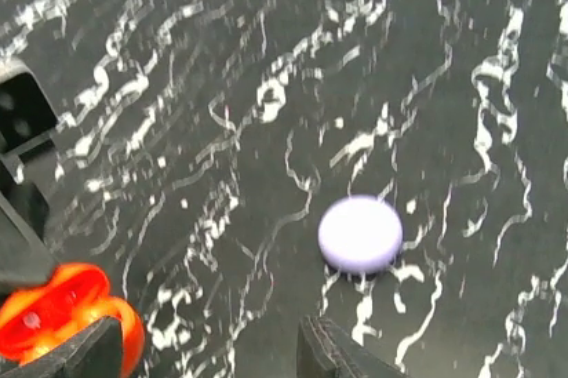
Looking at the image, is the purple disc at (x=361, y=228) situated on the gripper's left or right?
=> Right, judging by the image.
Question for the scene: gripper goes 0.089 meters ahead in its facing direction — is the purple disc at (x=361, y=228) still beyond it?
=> yes
